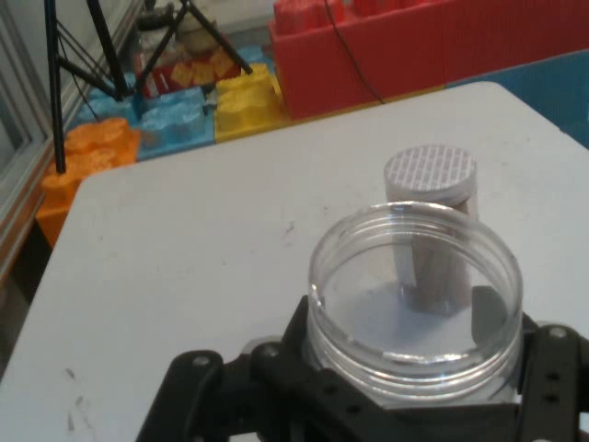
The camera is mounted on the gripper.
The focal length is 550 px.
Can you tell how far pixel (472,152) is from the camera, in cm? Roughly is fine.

63 cm

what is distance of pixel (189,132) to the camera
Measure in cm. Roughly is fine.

100 cm

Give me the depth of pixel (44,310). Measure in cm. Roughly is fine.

52 cm

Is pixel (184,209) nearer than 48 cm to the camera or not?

No

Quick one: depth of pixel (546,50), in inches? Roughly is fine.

40 in

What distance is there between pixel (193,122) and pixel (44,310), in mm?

553 mm

